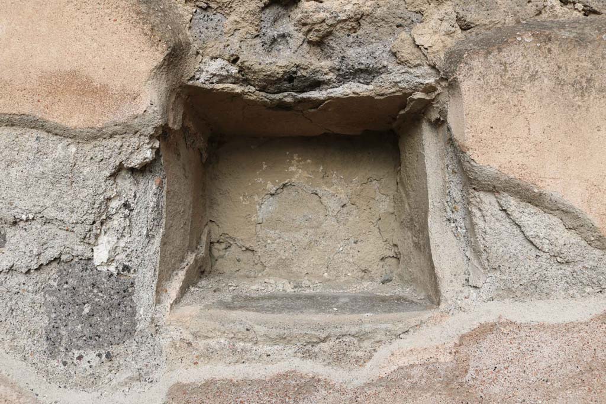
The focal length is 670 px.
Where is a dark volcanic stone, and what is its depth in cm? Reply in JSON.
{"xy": [87, 308], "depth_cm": 72.8}
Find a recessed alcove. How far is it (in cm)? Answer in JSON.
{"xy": [293, 219], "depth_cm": 90.2}
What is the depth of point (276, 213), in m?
0.905
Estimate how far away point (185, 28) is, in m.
0.755
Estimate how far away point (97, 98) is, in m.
0.718
